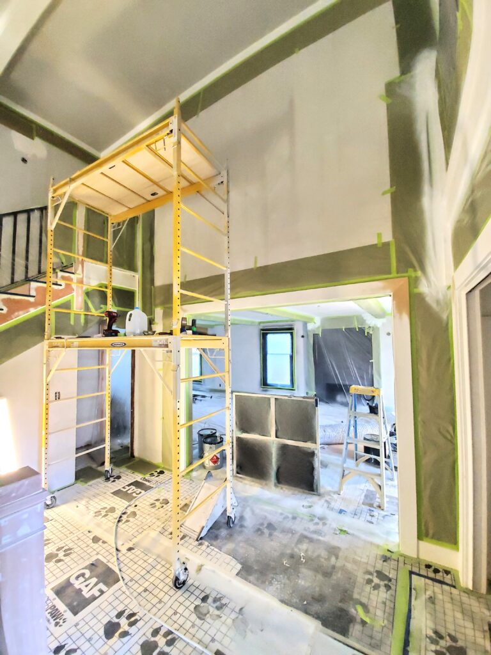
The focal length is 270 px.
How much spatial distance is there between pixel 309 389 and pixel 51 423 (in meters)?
5.06

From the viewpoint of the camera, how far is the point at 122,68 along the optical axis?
2.94 meters

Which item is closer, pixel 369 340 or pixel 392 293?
pixel 392 293

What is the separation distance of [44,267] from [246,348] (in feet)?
15.6

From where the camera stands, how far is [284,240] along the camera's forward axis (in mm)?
2494

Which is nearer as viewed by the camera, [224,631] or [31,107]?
[224,631]

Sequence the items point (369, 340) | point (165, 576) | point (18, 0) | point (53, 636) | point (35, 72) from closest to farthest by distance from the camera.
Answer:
point (53, 636), point (165, 576), point (18, 0), point (35, 72), point (369, 340)

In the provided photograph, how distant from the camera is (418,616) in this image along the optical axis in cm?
149

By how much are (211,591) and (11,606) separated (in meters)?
1.37

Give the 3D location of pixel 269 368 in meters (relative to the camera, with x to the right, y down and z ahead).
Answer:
(0.61, 1.04, 6.80)

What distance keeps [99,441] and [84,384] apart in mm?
844

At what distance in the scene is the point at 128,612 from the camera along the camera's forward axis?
60.1 inches

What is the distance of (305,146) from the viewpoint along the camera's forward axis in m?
2.41

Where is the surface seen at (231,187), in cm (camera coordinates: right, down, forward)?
(-15, -150, 284)

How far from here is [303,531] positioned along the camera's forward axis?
2.13m

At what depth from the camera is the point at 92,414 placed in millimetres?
3801

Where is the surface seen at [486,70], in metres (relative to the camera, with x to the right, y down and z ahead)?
(1.00, -1.07, 1.10)

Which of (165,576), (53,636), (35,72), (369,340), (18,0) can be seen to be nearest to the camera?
(53,636)

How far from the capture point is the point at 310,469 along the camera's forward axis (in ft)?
8.70

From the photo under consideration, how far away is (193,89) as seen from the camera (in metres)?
3.25

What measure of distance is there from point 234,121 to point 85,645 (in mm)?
4197

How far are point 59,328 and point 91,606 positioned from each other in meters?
2.53

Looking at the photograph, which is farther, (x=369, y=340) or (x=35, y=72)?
(x=369, y=340)
